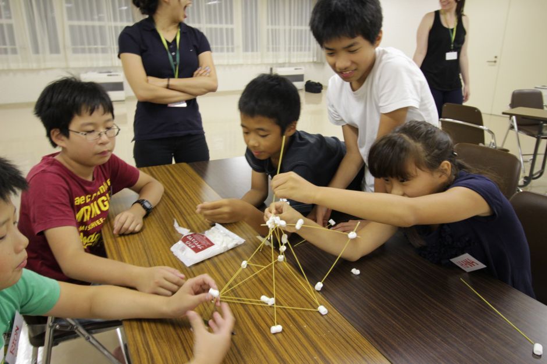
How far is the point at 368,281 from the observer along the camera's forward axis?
43.1 inches

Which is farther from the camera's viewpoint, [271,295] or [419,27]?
[419,27]

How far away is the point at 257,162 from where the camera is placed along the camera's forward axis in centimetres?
172

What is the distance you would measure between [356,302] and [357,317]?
0.06 m

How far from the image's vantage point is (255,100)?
147 cm

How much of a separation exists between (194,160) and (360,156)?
3.48 feet

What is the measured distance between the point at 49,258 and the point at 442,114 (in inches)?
135

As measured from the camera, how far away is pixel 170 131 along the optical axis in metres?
2.20

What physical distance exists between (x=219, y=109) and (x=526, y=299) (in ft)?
24.4

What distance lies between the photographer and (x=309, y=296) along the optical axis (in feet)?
3.30

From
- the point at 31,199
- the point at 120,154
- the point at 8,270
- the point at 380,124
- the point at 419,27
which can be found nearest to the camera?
the point at 8,270

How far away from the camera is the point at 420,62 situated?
12.3 feet

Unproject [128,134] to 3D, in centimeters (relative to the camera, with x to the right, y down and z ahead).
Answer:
(-236, -78, 596)

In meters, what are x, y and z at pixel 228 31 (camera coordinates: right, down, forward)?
(-1.16, -3.94, 9.52)

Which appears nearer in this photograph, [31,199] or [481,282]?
[481,282]

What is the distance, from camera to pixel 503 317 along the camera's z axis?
0.94m

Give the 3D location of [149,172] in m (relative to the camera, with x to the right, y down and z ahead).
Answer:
(-0.68, -0.05, 2.02)

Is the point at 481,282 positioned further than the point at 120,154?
No

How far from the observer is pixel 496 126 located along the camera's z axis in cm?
706

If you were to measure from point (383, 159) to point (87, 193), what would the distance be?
1.15m

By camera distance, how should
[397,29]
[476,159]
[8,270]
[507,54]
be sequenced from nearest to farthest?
[8,270], [476,159], [507,54], [397,29]

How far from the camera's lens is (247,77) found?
10.2 meters

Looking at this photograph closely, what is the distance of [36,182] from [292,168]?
3.17 ft
